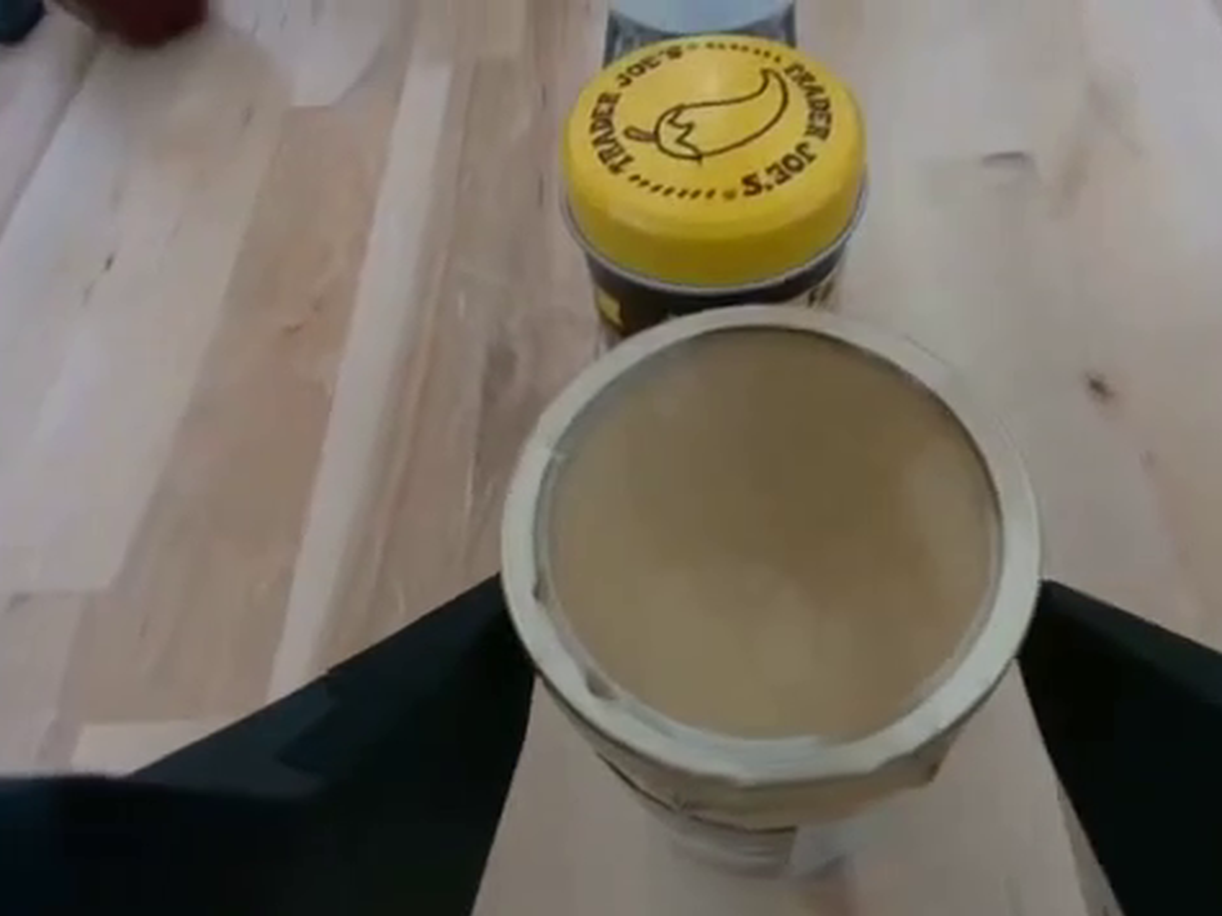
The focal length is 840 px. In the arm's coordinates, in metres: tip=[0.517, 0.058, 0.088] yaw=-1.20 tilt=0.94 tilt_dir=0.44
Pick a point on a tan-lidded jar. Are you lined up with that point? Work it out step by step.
Tan-lidded jar: at (767, 554)
Spot straight below the gripper: (786, 639)
Gap right in the picture ≈ -0.002 m
Gap up in the picture ≈ 0.011 m
Picture right, in the arm's axes = (cos(yaw), sin(yaw)) = (cos(-1.20), sin(-1.20)) = (0.362, -0.932)
Picture up, in the arm's axes = (-sin(yaw), cos(yaw)) = (0.932, 0.362)
Move = gap right × picture right + gap up × picture up = -0.002 × (0.362, -0.932) + 0.011 × (0.932, 0.362) = (0.010, 0.006) m
New position = tip + move = (0.517, 0.058) + (0.010, 0.006) = (0.527, 0.064) m
Length of the move = √(0.010² + 0.006²) = 0.012 m
Lined up (within 0.02 m)? 0.012 < 0.02, so yes
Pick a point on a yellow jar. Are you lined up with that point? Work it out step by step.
Yellow jar: at (708, 158)
Spot straight below the gripper: (786, 639)
Gap right in the picture ≈ -0.009 m
Gap up in the picture ≈ 0.062 m
Picture right, in the arm's axes = (cos(yaw), sin(yaw)) = (cos(-1.20), sin(-1.20)) = (0.362, -0.932)
Picture up, in the arm's axes = (-sin(yaw), cos(yaw)) = (0.932, 0.362)
Move = gap right × picture right + gap up × picture up = -0.009 × (0.362, -0.932) + 0.062 × (0.932, 0.362) = (0.055, 0.031) m
New position = tip + move = (0.517, 0.058) + (0.055, 0.031) = (0.572, 0.089) m
Length of the move = √(0.055² + 0.031²) = 0.063 m
Lined up (within 0.02 m)? 0.063 ≥ 0.02, so no
